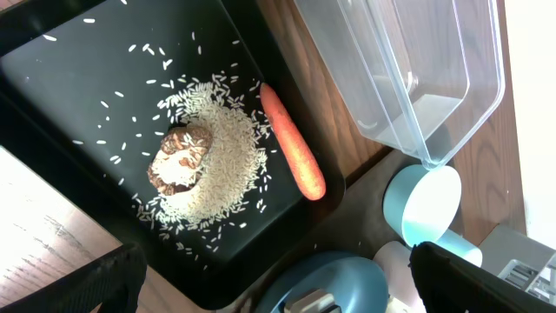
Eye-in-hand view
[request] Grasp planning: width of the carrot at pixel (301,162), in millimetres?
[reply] Best guess: 22 millimetres.
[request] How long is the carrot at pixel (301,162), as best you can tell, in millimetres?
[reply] Looks like 132 millimetres.
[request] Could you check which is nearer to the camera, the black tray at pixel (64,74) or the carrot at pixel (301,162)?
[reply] The black tray is nearer.
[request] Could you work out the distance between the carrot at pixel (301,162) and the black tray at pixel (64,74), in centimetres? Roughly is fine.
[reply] ~21 centimetres
